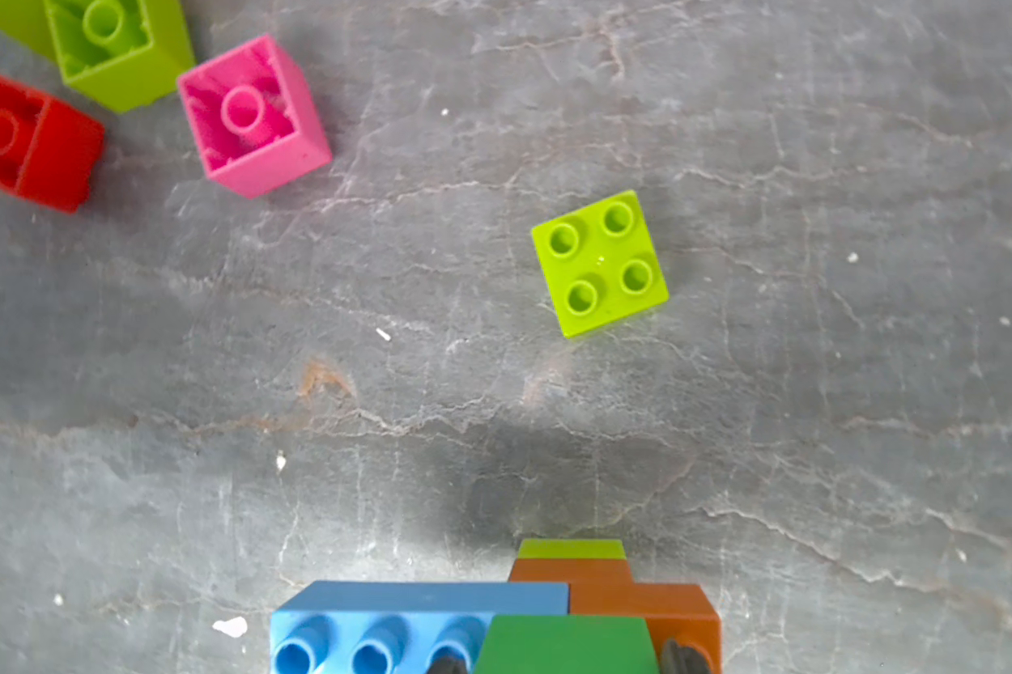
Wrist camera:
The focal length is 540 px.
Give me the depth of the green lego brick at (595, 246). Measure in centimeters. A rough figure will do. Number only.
16
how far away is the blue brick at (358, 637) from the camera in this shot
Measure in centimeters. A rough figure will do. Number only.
12
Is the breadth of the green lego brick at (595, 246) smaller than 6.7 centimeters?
yes
